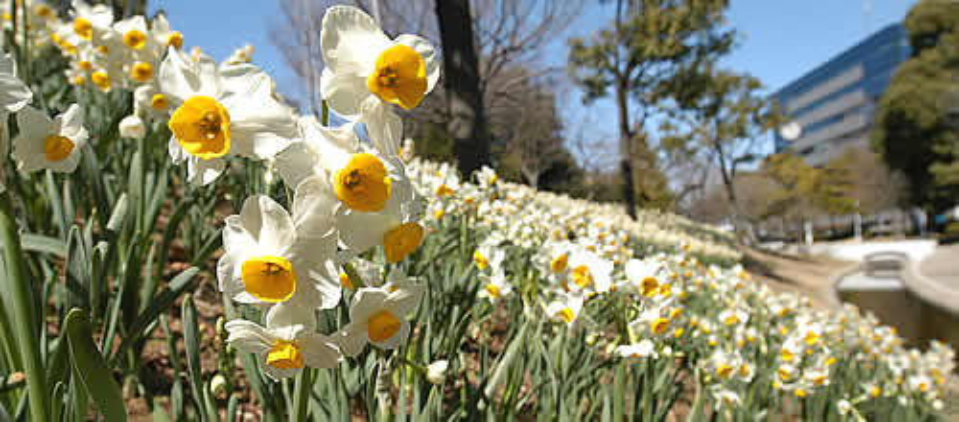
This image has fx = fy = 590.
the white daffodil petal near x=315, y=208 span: 0.7 inches
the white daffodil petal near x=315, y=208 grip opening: 0.5 inches
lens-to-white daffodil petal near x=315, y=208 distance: 6.7 inches
